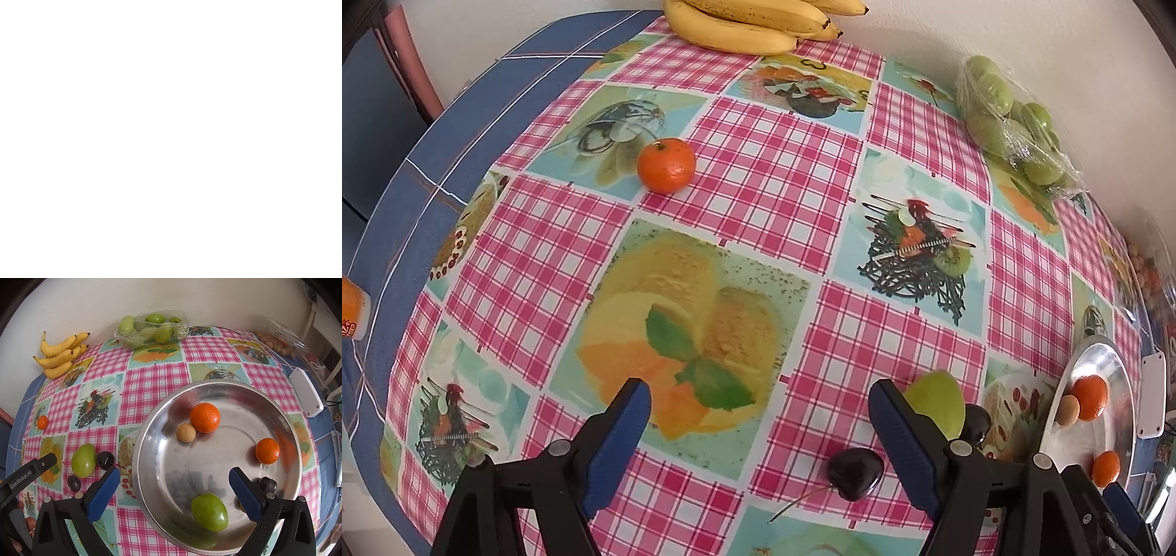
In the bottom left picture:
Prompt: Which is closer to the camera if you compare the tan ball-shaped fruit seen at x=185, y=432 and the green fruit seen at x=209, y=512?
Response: green fruit

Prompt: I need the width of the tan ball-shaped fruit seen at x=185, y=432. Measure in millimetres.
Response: 26

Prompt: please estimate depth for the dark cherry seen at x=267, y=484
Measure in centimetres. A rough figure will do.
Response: 12

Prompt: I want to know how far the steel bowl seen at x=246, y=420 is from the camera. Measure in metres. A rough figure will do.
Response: 0.18

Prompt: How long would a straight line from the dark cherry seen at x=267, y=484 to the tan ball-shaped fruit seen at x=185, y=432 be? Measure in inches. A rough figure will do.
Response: 5

